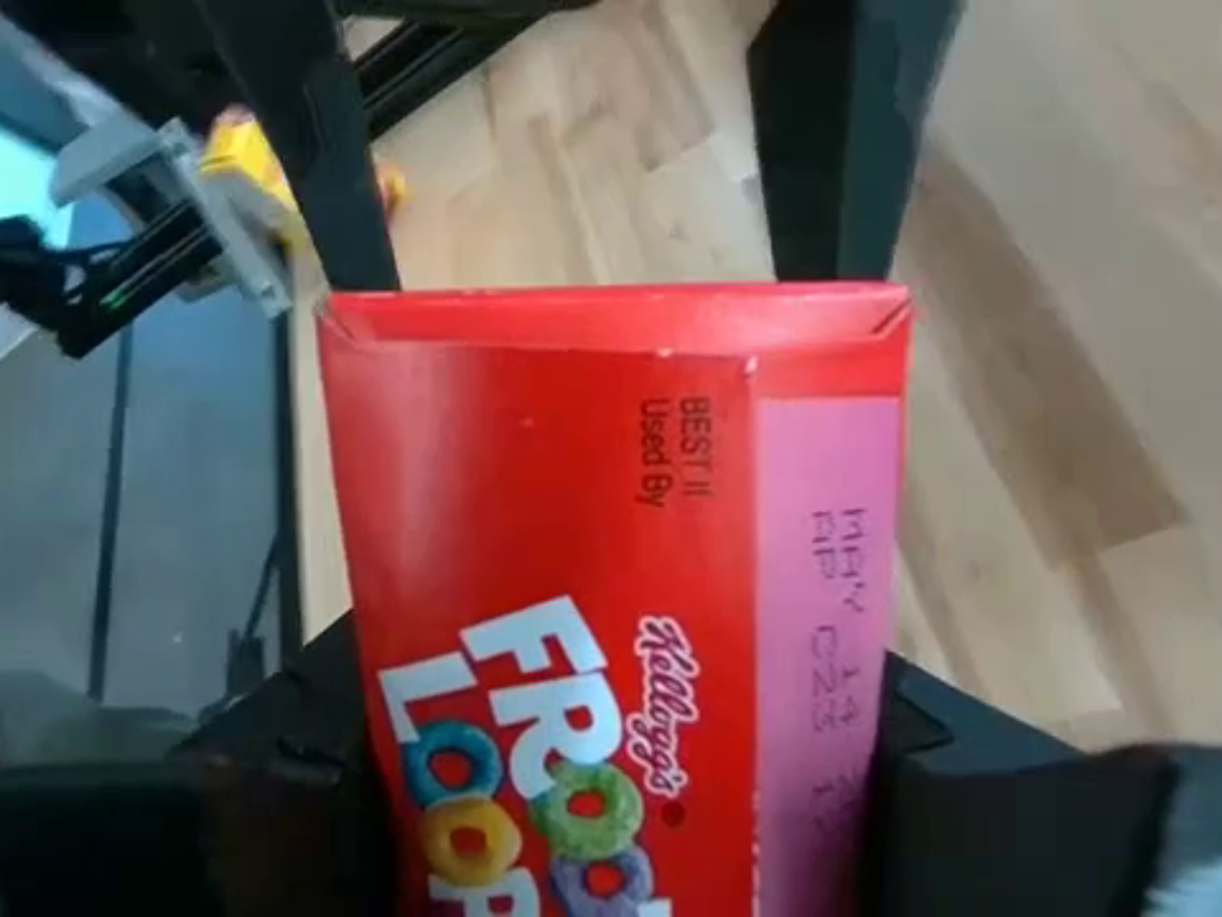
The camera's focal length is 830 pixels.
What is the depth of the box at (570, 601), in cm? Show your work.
True size ~ 4.2 cm
Opposite edges: (352, 601), (892, 601)
Size in the image = 892 - 352 = 540 px
Distance from the camera = focal length * true size / size in the image = 830 * 4.2 / 540 = 6.5 cm
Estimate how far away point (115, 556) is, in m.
2.159
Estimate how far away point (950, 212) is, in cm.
35.6
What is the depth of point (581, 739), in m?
0.063
